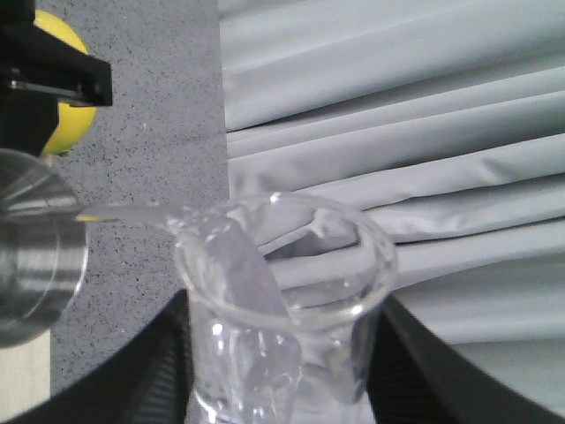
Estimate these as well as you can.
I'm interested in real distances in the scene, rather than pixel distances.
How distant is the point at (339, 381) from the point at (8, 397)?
Approx. 24.0cm
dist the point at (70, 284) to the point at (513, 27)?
Approx. 58.3cm
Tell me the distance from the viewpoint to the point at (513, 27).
Approx. 53.2cm
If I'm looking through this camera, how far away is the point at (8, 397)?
Approx. 25.6cm
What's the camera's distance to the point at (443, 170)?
Approx. 51.8cm
